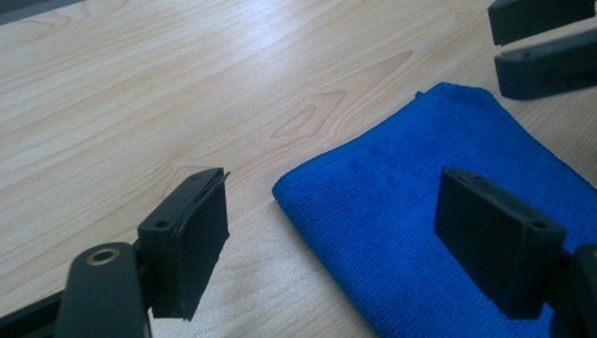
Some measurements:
camera-nearest of the spot at pixel (209, 299) and the spot at pixel (16, 35):
the spot at pixel (209, 299)
camera-nearest of the spot at pixel (354, 285) and the spot at pixel (352, 168):
the spot at pixel (354, 285)
depth at the spot at pixel (51, 231):
15 cm
the spot at pixel (352, 168) → the spot at pixel (51, 231) length:
15 cm
the spot at pixel (58, 252) z-depth:
14 cm
the spot at pixel (561, 82) camera depth:
13 cm
